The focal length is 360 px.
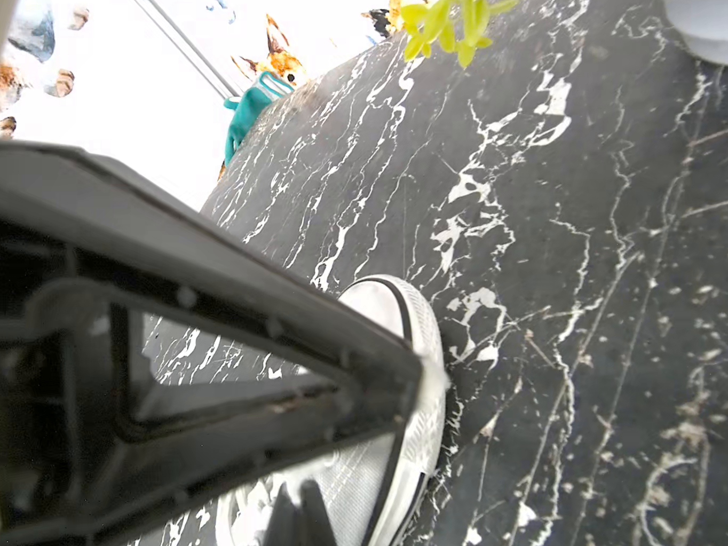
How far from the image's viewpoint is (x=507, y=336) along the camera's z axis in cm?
18.8

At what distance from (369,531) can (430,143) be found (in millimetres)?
259

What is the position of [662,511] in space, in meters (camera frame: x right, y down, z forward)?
(0.094, 0.072, 0.131)

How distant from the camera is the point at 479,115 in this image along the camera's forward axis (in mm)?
291

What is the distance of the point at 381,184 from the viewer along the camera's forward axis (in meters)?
0.32

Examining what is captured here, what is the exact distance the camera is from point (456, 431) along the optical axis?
0.17 metres

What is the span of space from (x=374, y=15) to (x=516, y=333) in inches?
18.51

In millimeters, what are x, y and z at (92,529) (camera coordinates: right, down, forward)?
(-53, 47, 60)

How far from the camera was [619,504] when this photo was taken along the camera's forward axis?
136 millimetres

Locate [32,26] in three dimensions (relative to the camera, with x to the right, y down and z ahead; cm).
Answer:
(-49.7, -34.8, 47.6)

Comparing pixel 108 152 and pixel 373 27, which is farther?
pixel 108 152

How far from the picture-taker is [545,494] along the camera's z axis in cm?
14.7

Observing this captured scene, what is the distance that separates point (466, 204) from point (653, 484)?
0.522 feet

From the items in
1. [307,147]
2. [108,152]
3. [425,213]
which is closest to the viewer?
[425,213]

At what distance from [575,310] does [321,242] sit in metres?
0.20

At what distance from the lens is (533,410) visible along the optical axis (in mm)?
164

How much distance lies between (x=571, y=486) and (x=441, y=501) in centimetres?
5.0

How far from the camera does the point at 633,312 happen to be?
0.17 metres

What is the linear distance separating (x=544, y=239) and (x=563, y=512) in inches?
4.66

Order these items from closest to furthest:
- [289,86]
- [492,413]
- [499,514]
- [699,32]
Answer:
1. [499,514]
2. [492,413]
3. [699,32]
4. [289,86]

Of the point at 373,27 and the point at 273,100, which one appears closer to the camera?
the point at 373,27

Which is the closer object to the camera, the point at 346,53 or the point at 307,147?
the point at 307,147

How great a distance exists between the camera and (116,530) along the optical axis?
6.3 cm
